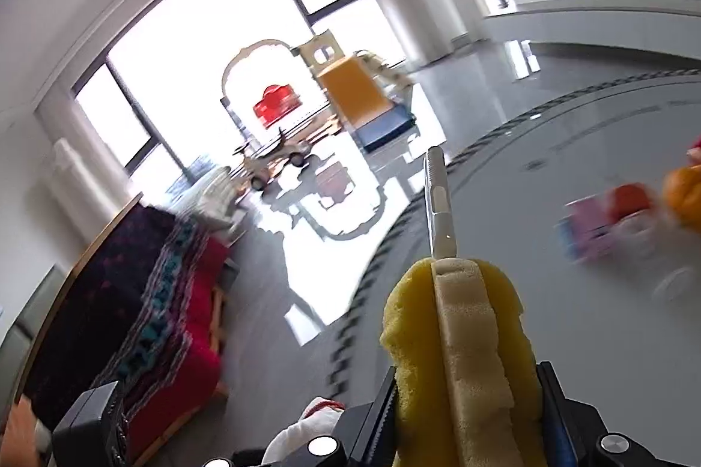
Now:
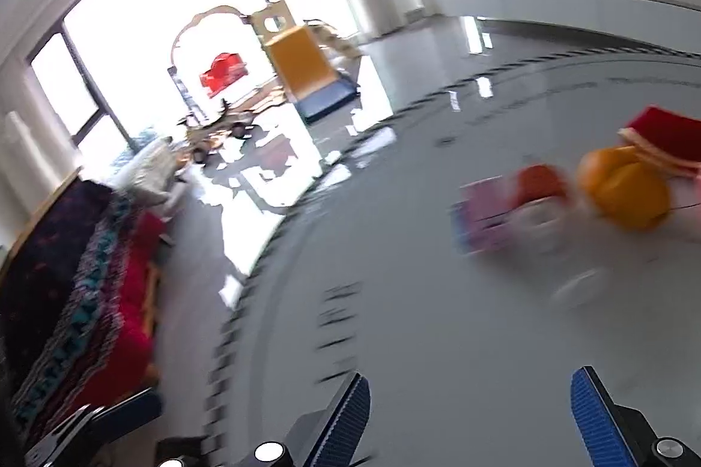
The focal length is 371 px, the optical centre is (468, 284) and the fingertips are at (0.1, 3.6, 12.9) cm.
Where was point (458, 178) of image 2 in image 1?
[555, 197]
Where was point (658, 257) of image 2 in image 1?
out of view
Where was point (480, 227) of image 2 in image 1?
[588, 237]
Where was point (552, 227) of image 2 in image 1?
[646, 235]
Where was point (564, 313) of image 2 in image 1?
[662, 306]
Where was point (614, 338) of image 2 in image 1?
out of view
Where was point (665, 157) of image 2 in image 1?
out of view
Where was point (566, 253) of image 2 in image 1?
[658, 257]
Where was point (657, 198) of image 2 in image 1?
out of view
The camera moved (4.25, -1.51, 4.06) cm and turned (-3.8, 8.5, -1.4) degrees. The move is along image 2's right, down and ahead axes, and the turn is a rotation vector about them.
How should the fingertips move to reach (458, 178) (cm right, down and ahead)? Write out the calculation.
Match in image 1: (555, 197)
Lens distortion: too large to triangulate
Depth by eye ≈ 31.2 cm
Right of the camera ≈ -0.9 cm
Down from the camera ≈ -9.2 cm
From the fingertips = (right, down, depth) − fingertips = (-0.9, -9.2, 31.2) − (0.1, 3.6, 12.9) = (-1.0, -12.8, 18.3) cm
Between the fingers? no
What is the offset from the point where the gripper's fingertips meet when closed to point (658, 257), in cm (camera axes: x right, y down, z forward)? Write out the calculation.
Match in image 1: out of view, so can't triangulate
Depth by eye ≈ 21.3 cm
Right of the camera ≈ 12.0 cm
Down from the camera ≈ -1.7 cm
From the fingertips = (right, down, depth) − fingertips = (12.0, -1.7, 21.3) − (0.1, 3.6, 12.9) = (11.9, -5.3, 8.4) cm
Between the fingers? no
